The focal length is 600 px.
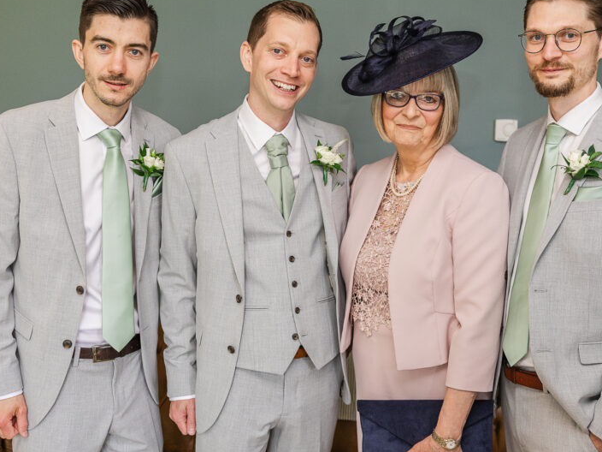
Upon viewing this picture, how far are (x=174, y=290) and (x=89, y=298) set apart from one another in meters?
0.26

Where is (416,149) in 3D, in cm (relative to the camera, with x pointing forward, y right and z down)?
(189, 37, -24)

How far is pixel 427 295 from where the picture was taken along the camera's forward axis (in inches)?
69.9

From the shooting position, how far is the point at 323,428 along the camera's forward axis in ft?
6.53

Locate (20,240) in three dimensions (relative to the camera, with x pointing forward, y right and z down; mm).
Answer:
(1884, -858, 46)

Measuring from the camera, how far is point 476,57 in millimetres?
2856

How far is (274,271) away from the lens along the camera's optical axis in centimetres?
189

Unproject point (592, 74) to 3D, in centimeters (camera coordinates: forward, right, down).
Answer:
(168, 84, -44)

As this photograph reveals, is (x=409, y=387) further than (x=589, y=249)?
Yes

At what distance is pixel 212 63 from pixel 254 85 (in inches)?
41.5

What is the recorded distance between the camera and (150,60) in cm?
197

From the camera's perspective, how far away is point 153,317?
2.00 metres

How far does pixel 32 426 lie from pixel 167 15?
193 centimetres

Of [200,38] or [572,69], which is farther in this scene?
[200,38]

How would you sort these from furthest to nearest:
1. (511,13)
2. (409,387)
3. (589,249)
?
1. (511,13)
2. (409,387)
3. (589,249)

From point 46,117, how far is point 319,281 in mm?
991

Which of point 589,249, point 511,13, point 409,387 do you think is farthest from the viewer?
point 511,13

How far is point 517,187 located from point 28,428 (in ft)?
5.54

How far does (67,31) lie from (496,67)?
6.82 ft

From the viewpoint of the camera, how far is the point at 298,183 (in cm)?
195

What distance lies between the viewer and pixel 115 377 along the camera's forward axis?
1.94m

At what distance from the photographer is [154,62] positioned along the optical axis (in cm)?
201
